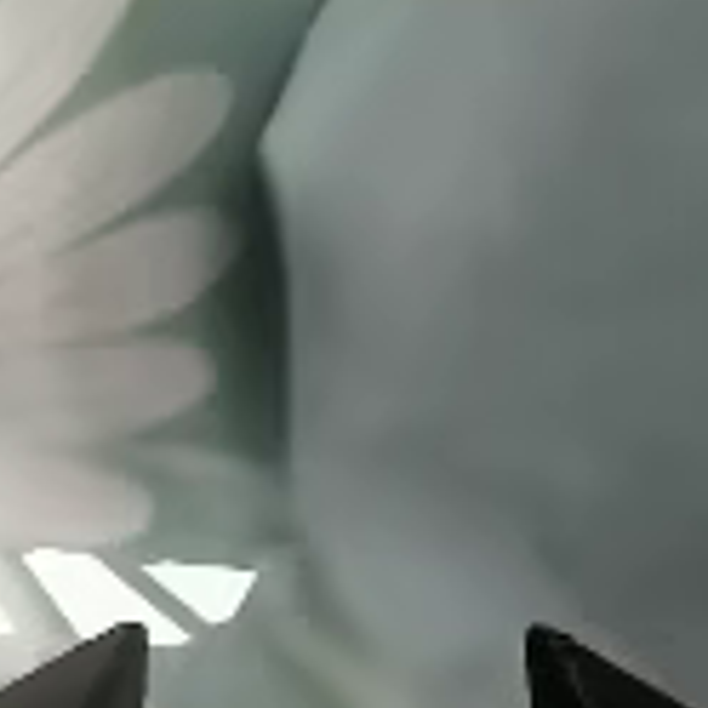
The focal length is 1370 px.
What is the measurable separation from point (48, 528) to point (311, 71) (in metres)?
0.070

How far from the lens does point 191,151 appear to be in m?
0.172

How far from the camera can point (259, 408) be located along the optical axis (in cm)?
19.9

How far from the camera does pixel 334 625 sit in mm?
227

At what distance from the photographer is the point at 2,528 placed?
17.9 cm

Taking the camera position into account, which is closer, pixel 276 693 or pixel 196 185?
pixel 196 185

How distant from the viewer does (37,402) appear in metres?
0.174

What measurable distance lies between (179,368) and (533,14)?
0.069 metres

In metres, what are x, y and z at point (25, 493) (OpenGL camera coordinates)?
(-0.043, -0.018, -0.179)

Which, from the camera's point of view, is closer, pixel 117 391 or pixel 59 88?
pixel 59 88

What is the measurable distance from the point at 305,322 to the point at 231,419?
17 millimetres

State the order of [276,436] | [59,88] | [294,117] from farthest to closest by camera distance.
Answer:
[276,436] → [294,117] → [59,88]

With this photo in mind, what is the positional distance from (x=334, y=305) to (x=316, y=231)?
1.3cm

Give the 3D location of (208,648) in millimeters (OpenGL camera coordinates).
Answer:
(-23, -47, -216)

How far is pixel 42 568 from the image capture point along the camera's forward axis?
18.6cm

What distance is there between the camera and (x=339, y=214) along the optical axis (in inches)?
7.54

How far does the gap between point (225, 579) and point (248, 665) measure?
2.0 centimetres

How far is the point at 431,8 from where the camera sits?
0.184 meters

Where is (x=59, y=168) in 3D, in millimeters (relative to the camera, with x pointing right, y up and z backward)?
(-34, 21, -161)

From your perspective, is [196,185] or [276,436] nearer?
[196,185]

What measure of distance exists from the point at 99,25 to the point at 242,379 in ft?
0.185

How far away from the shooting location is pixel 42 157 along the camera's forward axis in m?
0.159

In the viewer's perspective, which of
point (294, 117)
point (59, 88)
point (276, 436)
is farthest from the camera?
point (276, 436)
